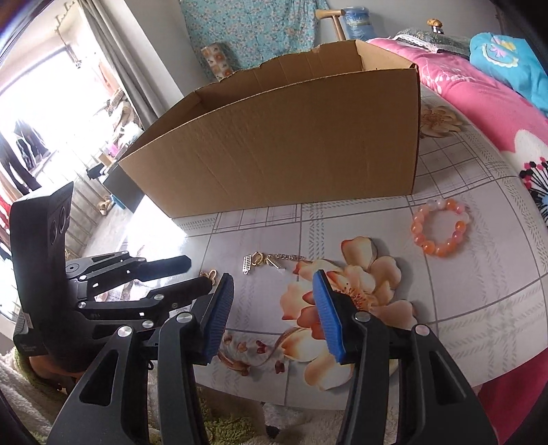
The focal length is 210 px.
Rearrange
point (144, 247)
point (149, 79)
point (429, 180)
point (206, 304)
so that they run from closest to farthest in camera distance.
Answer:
point (206, 304), point (429, 180), point (144, 247), point (149, 79)

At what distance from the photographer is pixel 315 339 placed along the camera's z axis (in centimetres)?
12.5

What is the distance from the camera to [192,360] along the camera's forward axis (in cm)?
6.3

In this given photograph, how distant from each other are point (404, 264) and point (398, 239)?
2.2 cm

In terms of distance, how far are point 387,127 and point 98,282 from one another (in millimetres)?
250

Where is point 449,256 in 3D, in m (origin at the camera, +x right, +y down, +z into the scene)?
(0.131, 0.022, 0.113)

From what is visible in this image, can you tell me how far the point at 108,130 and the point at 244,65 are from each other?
1.56 metres

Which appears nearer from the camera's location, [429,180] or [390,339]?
[390,339]

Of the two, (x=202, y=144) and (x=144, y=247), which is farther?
(x=144, y=247)

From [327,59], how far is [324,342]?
1.155 feet

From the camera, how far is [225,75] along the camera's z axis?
158.2cm

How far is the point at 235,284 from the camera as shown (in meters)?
0.18

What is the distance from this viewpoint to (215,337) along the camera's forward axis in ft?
0.25

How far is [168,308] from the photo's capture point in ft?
0.41

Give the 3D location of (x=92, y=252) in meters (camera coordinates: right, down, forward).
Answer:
(-1.758, 0.253, 1.509)

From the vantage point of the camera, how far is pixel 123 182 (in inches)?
49.70

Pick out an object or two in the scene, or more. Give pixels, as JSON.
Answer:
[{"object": "pendant", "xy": [210, 274]}, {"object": "chain", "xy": [263, 259]}, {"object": "pink blanket", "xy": [480, 99]}]

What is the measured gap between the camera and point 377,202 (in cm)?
17.0
